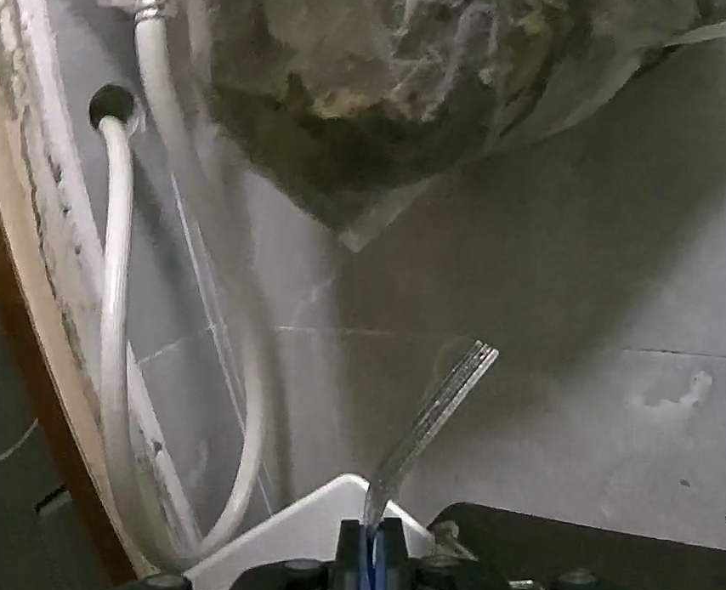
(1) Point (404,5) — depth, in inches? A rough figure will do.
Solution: 9
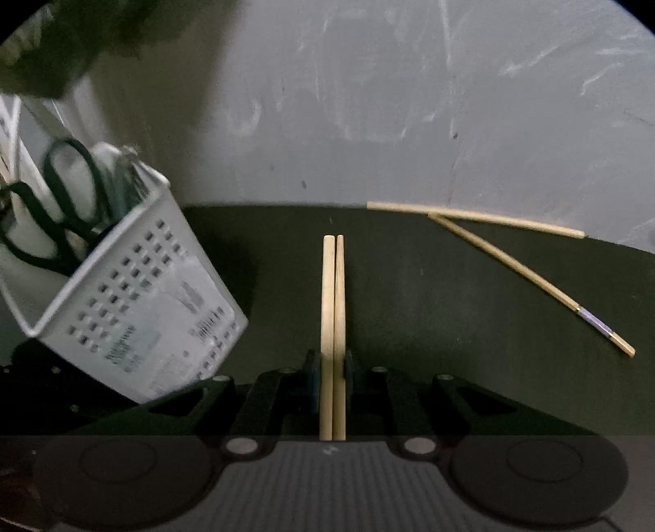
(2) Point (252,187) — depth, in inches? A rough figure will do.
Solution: 14
